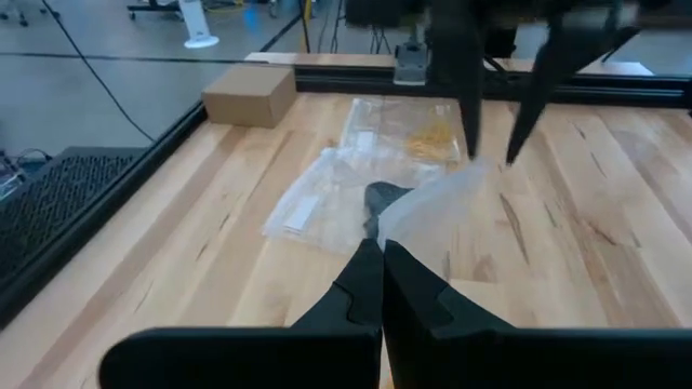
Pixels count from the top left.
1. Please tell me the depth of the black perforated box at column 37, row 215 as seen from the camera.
60.9 centimeters
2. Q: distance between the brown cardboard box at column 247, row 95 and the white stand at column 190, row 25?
325.8 centimeters
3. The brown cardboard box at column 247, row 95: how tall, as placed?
4.9 centimeters
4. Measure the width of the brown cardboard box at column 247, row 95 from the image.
13.6 centimeters
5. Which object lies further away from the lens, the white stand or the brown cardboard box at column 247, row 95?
the white stand
